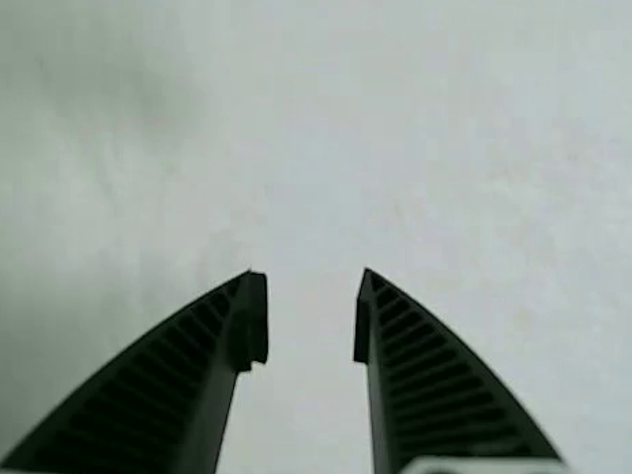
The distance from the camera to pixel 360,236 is 18.9 centimeters.
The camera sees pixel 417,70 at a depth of 16.8 centimeters.
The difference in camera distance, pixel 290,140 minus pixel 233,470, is -5.4 centimeters.
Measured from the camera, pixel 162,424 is 9.0 centimeters away.
